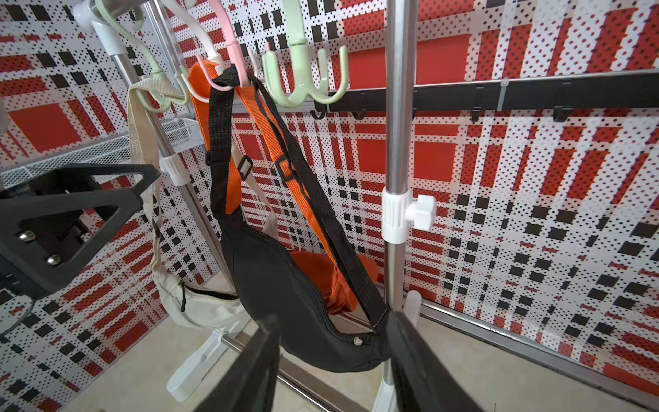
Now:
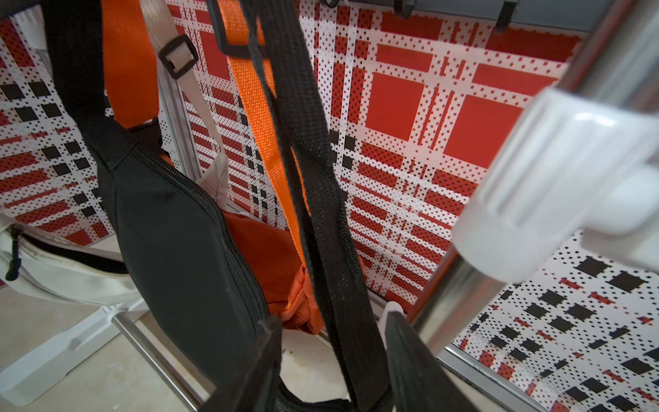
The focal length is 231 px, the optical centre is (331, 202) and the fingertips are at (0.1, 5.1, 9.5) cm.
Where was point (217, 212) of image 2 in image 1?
[285, 251]
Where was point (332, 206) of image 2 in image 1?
[338, 232]
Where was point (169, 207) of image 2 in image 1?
[259, 252]
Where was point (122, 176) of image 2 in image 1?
[236, 241]
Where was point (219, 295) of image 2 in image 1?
[294, 297]
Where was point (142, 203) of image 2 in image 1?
[248, 252]
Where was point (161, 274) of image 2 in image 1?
[259, 293]
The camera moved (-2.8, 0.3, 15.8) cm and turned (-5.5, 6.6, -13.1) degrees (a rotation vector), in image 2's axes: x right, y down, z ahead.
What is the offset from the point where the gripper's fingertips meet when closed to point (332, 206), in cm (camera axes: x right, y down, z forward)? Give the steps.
Match in image 1: (338, 232)
Lens distortion: small
Without the rotation = (338, 232) rotated by (5.5, -6.6, 13.1) degrees = (307, 208)
Shift in x = 307 - 332 = -25 px
Pixels from centre = 307 - 331 = -24 px
Depth = (focal length · move right - pixels from centre · move ahead) / shift = (231 · (-2.8) - (-24) · 15.8) / (-25) = (-646.8 - (-379.2)) / (-25) = -267.6 / (-25) = 10.7 cm
Right of the camera = (x - centre x) · depth / focal length = (332 - 331) · 10.7 / 231 = 0.0 cm
Down from the camera = (y - centre y) · depth / focal length = (206 - 202) · 10.7 / 231 = 0.2 cm
Offset = (right, down, depth) - fingertips = (0.0, 0.2, 10.7) - (0.1, 5.1, 9.5) = (-0.1, -4.9, 1.2) cm
Between the fingers? no
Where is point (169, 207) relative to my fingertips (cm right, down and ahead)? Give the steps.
Match in image 1: (259, 252)
Lens distortion: small
Without the rotation = (259, 252) rotated by (5.5, -6.6, 13.1) degrees = (223, 210)
Shift in x = 223 - 169 = 54 px
Pixels from centre = 223 - 331 = -108 px
Depth = (focal length · move right - pixels from centre · move ahead) / shift = (231 · (-2.8) - (-108) · 15.8) / 54 = (-646.8 - (-1706.4)) / 54 = 1059.6 / 54 = 19.6 cm
Right of the camera = (x - centre x) · depth / focal length = (169 - 331) · 19.6 / 231 = -13.7 cm
Down from the camera = (y - centre y) · depth / focal length = (207 - 202) · 19.6 / 231 = 0.4 cm
Offset = (right, down, depth) - fingertips = (-13.7, 0.4, 19.6) - (0.1, 5.1, 9.5) = (-13.8, -4.7, 10.1) cm
Between the fingers? no
